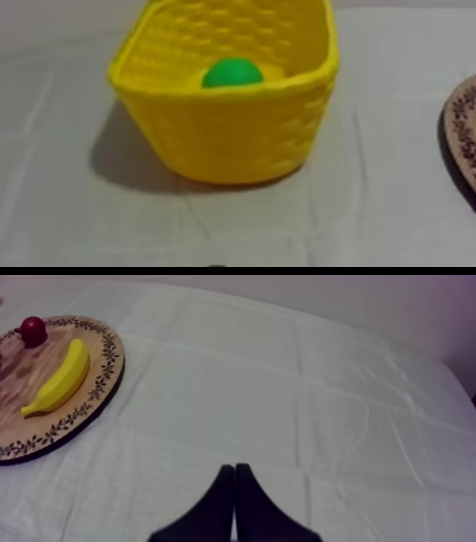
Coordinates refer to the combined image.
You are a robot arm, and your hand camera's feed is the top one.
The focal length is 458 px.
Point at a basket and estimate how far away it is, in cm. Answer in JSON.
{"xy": [239, 139], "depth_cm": 35.5}
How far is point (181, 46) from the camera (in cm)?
51.4
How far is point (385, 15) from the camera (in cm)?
62.7
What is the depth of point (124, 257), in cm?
37.0
